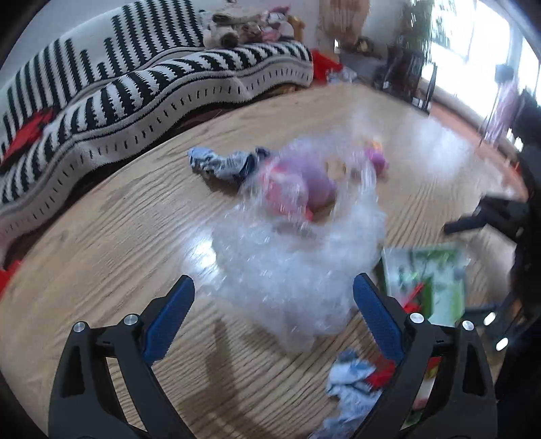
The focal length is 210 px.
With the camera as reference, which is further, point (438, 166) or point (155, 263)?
point (438, 166)

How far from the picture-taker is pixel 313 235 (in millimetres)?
149

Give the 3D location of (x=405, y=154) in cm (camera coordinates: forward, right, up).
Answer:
(26.1, 20.7, 10.0)

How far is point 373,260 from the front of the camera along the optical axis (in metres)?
0.145

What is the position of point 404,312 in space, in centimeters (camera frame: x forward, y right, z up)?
(7.0, 5.8, -4.0)

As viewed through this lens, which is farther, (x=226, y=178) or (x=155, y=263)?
(x=226, y=178)

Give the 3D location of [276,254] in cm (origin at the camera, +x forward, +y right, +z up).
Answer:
(13.8, 0.4, -2.3)

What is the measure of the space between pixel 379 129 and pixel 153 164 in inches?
14.23

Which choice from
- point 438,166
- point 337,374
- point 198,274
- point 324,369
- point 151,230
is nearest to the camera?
point 337,374

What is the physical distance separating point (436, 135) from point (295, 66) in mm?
696

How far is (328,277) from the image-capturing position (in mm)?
127

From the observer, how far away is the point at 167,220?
0.612 feet

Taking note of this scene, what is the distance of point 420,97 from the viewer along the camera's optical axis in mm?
1076

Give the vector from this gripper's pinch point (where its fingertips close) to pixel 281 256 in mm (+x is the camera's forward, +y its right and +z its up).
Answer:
(6, 7, 10)

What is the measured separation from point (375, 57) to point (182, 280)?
2.771 m

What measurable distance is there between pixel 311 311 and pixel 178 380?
0.110 metres

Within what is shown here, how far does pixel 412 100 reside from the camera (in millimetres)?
1013

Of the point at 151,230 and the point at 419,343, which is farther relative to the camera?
the point at 151,230

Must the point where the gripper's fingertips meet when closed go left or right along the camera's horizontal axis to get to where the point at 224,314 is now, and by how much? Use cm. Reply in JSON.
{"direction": "left", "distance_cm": 3.4}

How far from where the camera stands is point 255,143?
258 mm

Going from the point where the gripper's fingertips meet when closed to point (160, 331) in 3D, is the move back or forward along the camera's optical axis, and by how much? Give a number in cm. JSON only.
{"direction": "back", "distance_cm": 6.2}

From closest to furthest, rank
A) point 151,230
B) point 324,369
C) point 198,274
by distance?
point 324,369 < point 198,274 < point 151,230

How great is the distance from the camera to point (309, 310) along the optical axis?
0.116m

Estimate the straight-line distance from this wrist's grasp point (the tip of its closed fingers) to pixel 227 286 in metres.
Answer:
0.037

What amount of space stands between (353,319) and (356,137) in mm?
256

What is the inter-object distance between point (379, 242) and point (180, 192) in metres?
0.200

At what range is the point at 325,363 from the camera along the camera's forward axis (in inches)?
4.59
